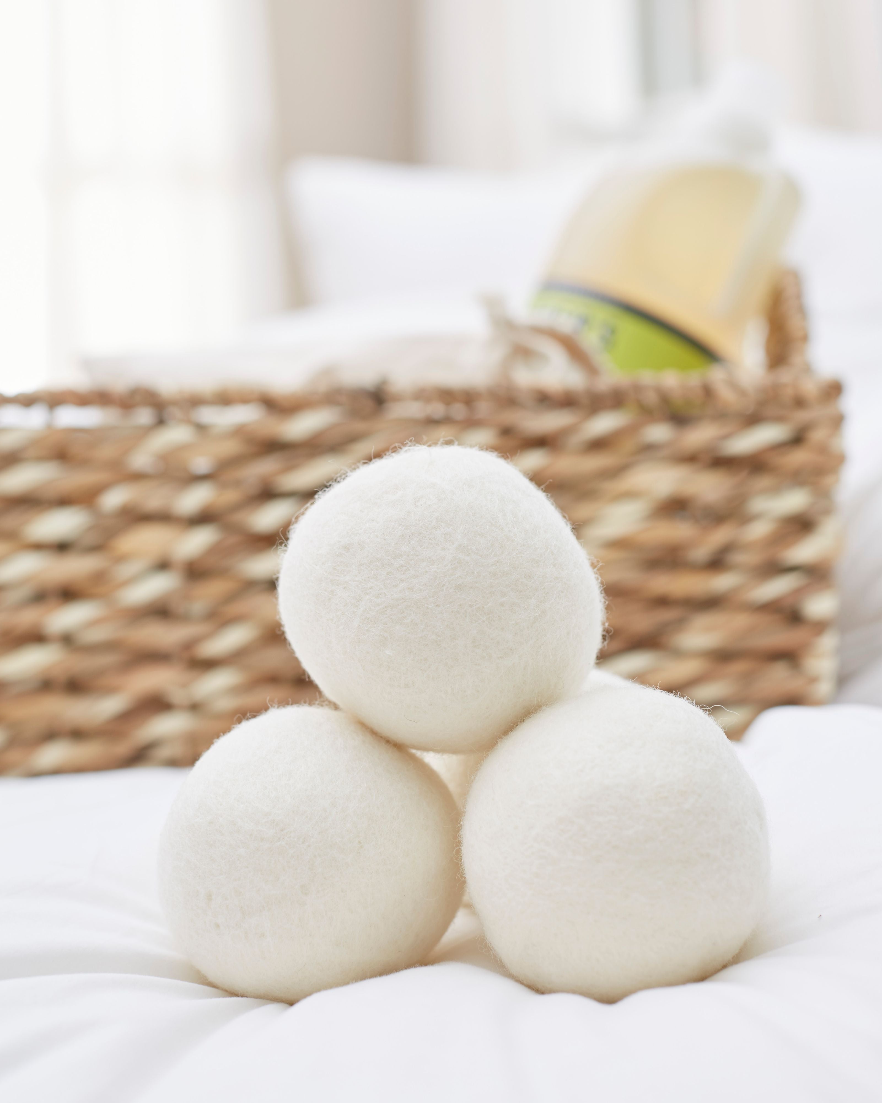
* **the yellow container est. width:** 107 millimetres
* **the top wool dryer ball at (440,598) width estimate:** 71 millimetres
* **breadth of the stacked pyramid of wool balls:** 129 millimetres
* **farther object (the top wool dryer ball at (440,598) | the yellow container):** The yellow container
* **the stacked pyramid of wool balls depth value:** 355 millimetres
